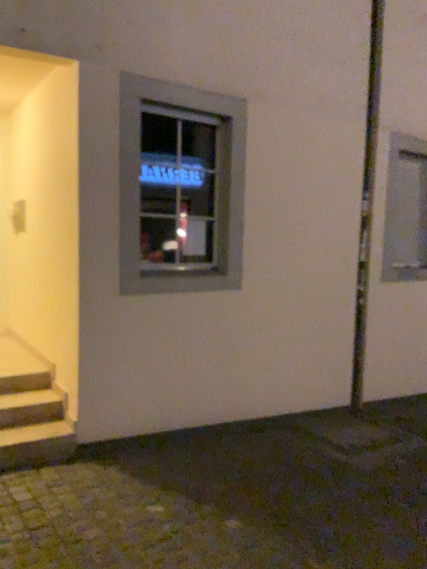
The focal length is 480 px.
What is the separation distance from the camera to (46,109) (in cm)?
381

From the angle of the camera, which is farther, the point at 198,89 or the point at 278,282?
the point at 278,282

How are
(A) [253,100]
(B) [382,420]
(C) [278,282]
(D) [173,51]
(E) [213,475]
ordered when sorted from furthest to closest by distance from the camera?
(B) [382,420], (C) [278,282], (A) [253,100], (D) [173,51], (E) [213,475]

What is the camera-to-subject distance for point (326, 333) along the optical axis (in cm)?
461

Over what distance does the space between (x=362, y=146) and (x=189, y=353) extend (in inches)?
104

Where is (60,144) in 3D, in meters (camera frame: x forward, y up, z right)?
(3.75, 1.04, -1.19)

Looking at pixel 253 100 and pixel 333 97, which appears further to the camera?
pixel 333 97

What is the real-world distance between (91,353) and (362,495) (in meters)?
2.02

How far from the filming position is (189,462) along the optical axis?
10.9 ft

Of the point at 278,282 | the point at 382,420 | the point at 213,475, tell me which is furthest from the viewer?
the point at 382,420

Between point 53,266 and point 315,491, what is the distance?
252 centimetres

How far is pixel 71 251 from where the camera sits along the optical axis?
3.60 meters

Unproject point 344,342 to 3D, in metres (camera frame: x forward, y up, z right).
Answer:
(4.75, -0.63, 1.31)

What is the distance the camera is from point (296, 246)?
4297mm

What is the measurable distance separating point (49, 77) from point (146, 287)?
72.6 inches

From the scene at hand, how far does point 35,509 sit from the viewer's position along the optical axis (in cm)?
258

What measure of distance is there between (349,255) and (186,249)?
176 centimetres

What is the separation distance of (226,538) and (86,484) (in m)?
0.93

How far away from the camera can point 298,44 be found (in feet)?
13.5

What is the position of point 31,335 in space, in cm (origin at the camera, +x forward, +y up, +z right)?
(475, -57, -179)

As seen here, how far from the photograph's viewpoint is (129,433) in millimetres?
3566

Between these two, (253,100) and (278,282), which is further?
(278,282)

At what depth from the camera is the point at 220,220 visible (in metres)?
3.95
